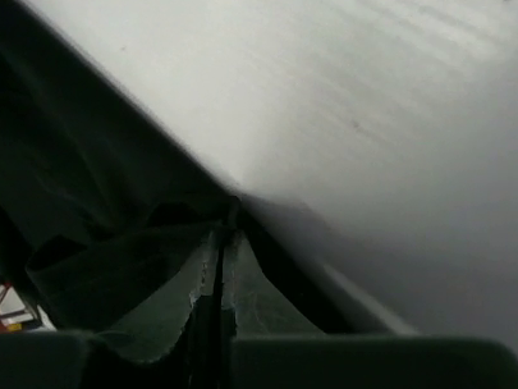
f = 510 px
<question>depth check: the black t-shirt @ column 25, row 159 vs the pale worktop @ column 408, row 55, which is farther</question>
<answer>black t-shirt</answer>
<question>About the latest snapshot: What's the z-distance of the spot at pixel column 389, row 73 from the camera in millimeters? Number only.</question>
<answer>97</answer>
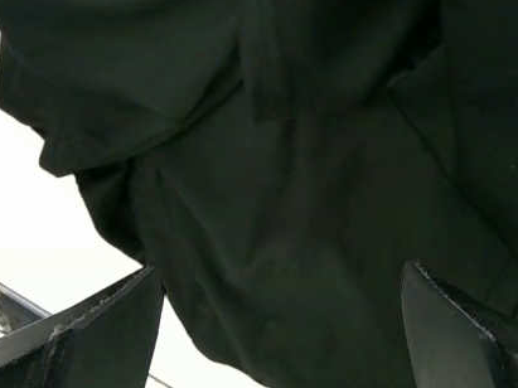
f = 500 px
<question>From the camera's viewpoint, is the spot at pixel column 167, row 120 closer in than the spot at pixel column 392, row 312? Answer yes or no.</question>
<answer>no</answer>
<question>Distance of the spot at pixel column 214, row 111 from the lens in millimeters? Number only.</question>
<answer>312</answer>
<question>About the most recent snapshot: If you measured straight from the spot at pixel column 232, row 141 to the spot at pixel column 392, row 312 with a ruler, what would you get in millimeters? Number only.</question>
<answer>140</answer>
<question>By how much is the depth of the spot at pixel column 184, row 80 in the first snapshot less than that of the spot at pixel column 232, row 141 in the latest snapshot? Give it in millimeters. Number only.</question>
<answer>164</answer>
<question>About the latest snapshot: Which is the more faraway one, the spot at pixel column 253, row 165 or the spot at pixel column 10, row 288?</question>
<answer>spot at pixel column 10, row 288</answer>
